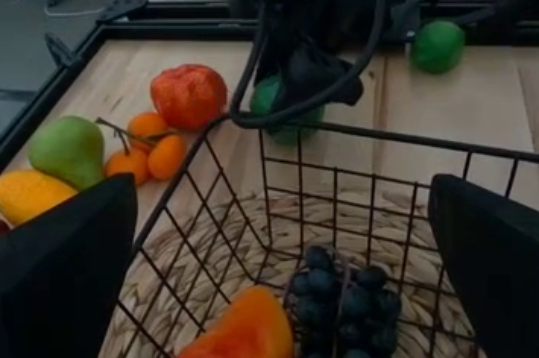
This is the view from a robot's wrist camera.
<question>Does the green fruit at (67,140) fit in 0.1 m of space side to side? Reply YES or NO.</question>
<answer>YES</answer>
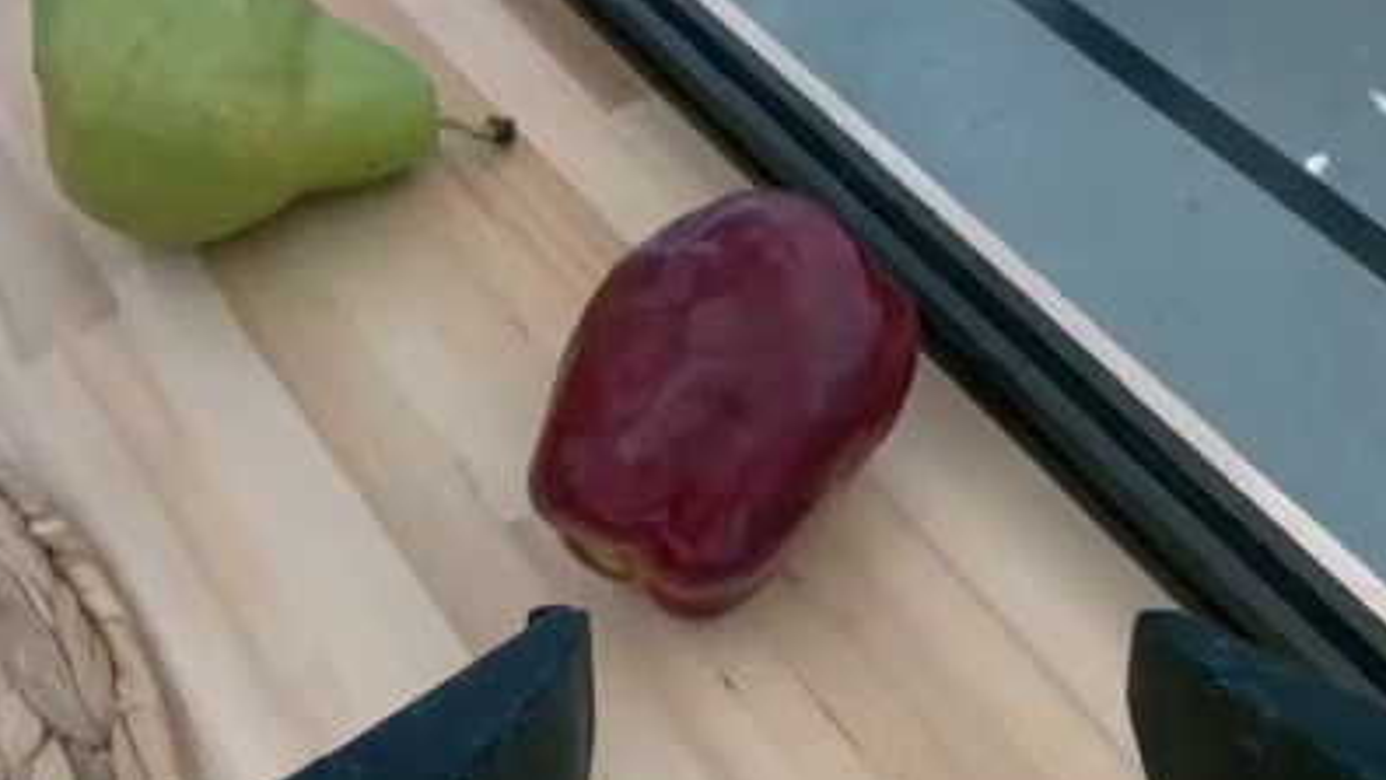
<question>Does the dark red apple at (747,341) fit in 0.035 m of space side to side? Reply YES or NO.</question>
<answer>NO</answer>
